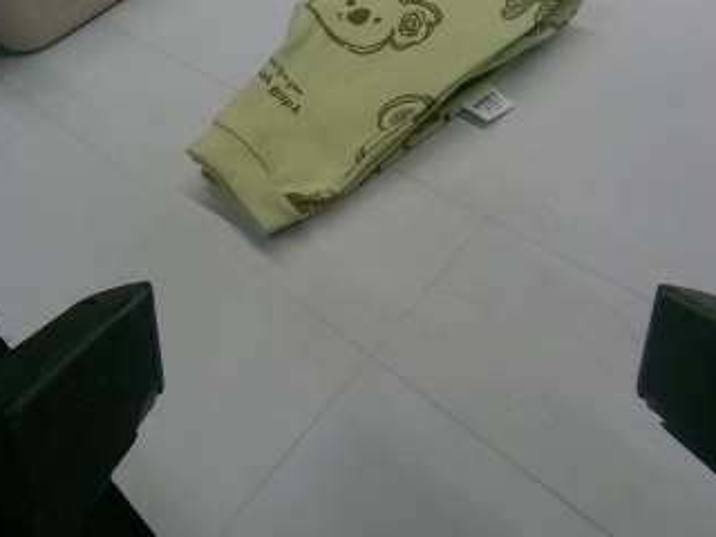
What depth does the camera see the garment located at (372,90) at, in m?
Answer: roughly 0.269 meters
Estimate the distance from the camera to point (515,249). (Unit: m)
Answer: roughly 0.233 meters
Range to point (488,361), in m?
Answer: roughly 0.206 meters
Point (540,305) nearer to the lens than the small white label located at (486,104)? Return a boolean.
Answer: true
Give me the range from the camera to point (605,130). (Unit: m)
Answer: roughly 0.264 meters
